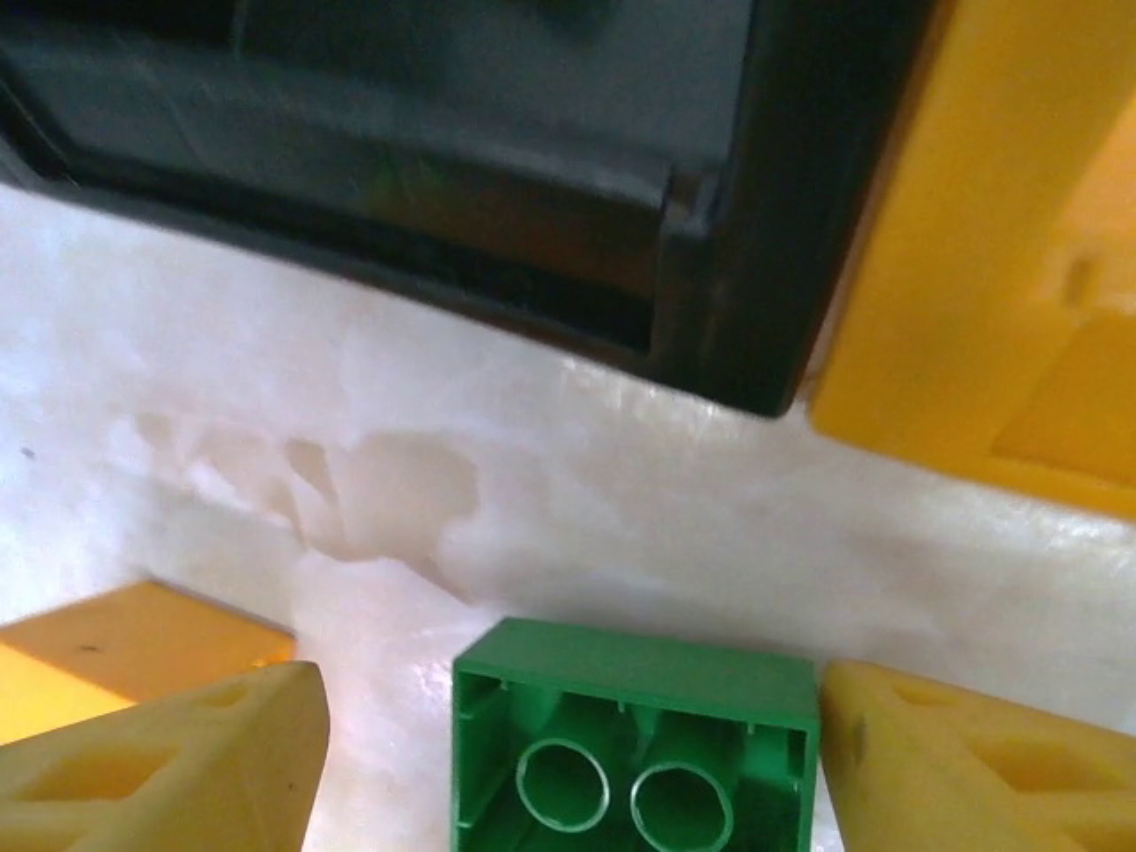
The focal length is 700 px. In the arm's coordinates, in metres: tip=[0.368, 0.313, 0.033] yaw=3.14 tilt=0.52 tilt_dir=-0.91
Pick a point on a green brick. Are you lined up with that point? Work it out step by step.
Green brick: pixel (600, 741)
Spot straight below the gripper: (576, 692)
Gap right in the image ≈ 0.003 m
Gap up in the image ≈ -0.006 m
Image right, in the arm's axes = (cos(yaw), sin(yaw)) = (cos(3.14), sin(3.14)) = (-1.000, 0.002)
Image up, in the arm's axes = (-sin(yaw), cos(yaw)) = (-0.002, -1.000)
Move = gap right · image right + gap up · image up = 0.003 · (-1.000, 0.002) + (-0.006) · (-0.002, -1.000) = (-0.003, 0.006) m
Goal = tip + move = (0.368, 0.313) + (-0.003, 0.006) = (0.365, 0.319) m
Distance to move = √((-0.003)² + 0.006²) = 0.007 m
Lined up (within 0.02 m)? 0.007 < 0.02, so yes
